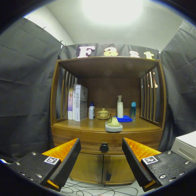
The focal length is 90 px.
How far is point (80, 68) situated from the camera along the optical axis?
1.707 feet

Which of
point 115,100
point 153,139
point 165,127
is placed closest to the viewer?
point 153,139

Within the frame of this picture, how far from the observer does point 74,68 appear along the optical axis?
51.8 centimetres

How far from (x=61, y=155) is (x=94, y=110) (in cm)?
50.2

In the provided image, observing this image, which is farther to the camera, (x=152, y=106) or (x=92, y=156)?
(x=152, y=106)

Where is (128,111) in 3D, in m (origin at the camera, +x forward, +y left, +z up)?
(0.671, -0.243, -0.119)

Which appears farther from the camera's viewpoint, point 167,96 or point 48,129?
point 167,96

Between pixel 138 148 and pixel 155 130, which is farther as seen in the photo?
pixel 155 130

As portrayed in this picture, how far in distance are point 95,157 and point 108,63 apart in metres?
0.562

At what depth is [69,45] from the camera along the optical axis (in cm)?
130.4

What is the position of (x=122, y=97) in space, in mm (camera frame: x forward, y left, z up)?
(690, -193, 7)

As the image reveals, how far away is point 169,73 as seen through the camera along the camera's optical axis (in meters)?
0.972

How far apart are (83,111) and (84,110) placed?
1.8 centimetres

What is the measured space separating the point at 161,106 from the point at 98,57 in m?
0.406

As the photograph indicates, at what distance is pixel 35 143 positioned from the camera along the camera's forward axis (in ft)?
2.230

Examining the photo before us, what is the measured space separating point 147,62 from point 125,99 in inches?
15.10

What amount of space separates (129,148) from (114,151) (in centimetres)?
29.9

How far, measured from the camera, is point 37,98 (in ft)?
2.733

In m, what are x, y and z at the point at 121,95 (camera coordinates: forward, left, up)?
(0.693, -0.191, 0.027)

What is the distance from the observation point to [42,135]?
0.786m

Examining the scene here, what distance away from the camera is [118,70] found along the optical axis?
21.22 inches

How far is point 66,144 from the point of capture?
0.116m

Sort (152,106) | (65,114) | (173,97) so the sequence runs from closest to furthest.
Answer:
(152,106), (65,114), (173,97)
